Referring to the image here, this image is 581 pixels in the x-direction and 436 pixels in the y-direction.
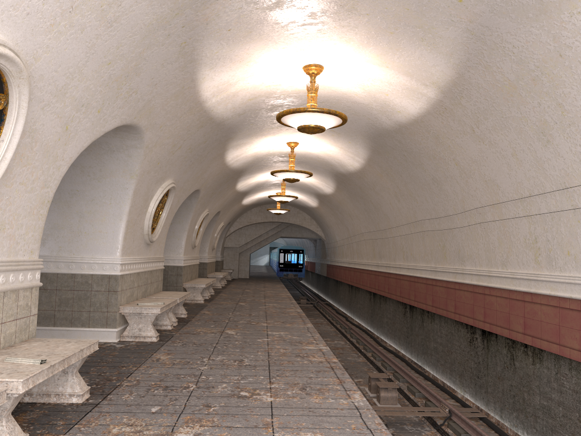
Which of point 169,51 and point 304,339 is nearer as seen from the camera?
point 169,51

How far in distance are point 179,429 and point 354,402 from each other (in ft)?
5.52

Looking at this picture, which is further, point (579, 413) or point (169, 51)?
point (579, 413)

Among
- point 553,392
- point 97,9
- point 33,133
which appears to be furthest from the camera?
point 553,392

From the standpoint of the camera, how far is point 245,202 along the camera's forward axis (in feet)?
72.4

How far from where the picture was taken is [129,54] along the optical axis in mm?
4695

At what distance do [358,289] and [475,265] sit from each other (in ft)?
34.3

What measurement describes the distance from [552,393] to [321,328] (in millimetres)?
11570

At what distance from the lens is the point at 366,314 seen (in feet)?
55.6

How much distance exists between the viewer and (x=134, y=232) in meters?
8.04

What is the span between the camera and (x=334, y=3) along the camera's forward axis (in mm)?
5320

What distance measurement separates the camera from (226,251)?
27579mm

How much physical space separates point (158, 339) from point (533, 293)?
5.31 metres

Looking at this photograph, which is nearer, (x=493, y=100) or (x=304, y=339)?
(x=493, y=100)

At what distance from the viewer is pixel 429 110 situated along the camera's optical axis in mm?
7233

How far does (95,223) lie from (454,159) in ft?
18.1

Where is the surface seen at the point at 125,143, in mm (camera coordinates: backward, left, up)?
(-6721, 2202, 989)

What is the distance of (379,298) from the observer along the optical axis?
1519 cm

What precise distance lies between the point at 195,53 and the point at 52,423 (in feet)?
12.9

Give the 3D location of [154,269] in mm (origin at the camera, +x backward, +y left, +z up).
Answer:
(-9688, 2627, -989)

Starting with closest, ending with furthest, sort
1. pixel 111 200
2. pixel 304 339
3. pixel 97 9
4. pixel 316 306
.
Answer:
pixel 97 9 → pixel 111 200 → pixel 304 339 → pixel 316 306

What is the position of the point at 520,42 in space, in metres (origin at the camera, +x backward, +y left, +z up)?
(-4.81, -2.19, 1.67)

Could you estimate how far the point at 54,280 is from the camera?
7.36 meters
